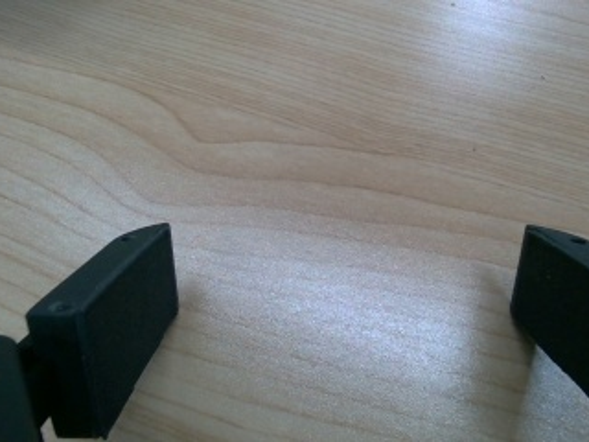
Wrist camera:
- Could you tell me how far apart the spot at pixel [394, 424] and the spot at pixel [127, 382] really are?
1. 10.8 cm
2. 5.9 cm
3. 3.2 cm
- 2. 5.9 cm
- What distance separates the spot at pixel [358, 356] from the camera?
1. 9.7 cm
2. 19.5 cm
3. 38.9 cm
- 1. 9.7 cm
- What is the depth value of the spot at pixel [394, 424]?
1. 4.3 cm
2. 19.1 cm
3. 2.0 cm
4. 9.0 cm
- 4. 9.0 cm
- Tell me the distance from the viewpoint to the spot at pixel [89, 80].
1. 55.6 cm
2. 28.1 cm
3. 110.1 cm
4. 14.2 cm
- 4. 14.2 cm
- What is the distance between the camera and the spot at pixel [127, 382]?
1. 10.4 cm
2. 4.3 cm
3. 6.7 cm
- 3. 6.7 cm
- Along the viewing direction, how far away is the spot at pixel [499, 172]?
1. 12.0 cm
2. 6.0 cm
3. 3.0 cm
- 1. 12.0 cm
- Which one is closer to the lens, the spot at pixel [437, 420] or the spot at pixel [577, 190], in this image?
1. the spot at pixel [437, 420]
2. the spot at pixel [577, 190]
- 1. the spot at pixel [437, 420]
